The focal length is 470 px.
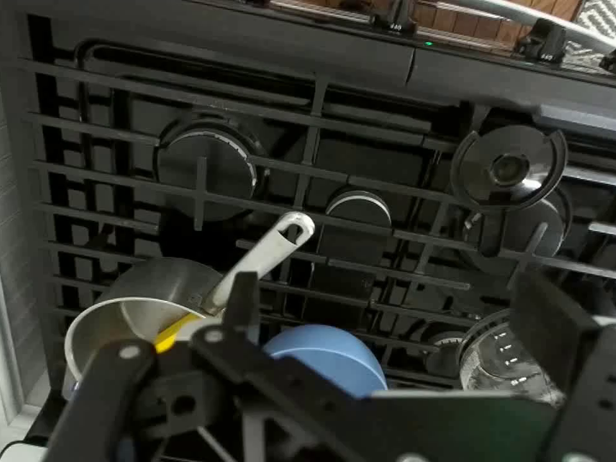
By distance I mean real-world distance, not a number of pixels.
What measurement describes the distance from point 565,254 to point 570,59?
21.3cm

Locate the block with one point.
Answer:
(176, 331)

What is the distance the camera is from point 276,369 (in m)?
0.094

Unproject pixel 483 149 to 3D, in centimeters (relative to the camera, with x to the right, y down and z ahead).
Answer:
(15.5, -7.2, 42.1)

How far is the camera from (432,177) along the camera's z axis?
1.563 ft

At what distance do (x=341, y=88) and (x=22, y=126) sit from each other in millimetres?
316

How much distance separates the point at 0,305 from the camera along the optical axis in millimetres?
648

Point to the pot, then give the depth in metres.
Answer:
[166,283], 0.473 metres

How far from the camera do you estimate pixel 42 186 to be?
1.636 feet

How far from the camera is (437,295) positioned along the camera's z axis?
1.821 ft

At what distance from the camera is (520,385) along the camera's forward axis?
508 mm

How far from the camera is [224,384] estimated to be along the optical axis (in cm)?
10.8

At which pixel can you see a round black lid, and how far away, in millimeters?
(506, 167), 438 millimeters

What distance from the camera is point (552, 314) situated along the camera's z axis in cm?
13.5

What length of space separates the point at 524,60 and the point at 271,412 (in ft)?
1.345

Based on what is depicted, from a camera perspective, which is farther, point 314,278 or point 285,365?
point 314,278

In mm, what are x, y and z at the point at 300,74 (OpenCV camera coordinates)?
(-7, -141, 423)

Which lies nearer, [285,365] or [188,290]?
[285,365]

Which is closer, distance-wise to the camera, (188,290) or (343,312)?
(188,290)

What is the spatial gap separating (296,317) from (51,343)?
332 millimetres
